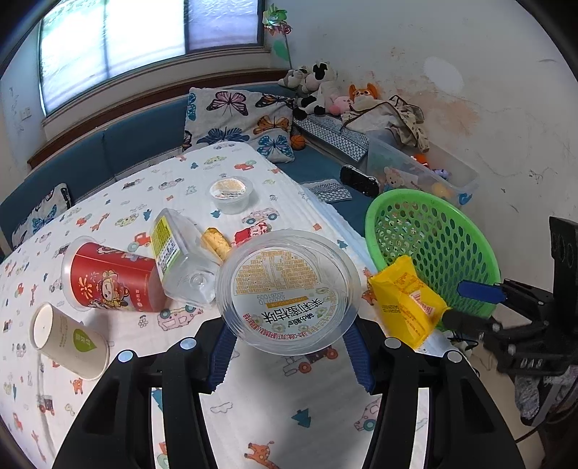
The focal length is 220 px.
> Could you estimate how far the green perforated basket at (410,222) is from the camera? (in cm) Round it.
40 centimetres
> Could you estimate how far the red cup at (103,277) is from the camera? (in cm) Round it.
16 centimetres
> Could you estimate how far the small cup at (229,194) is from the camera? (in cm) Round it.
30 centimetres
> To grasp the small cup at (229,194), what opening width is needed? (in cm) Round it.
6 centimetres
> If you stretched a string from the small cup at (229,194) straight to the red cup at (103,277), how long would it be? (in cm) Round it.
20 centimetres
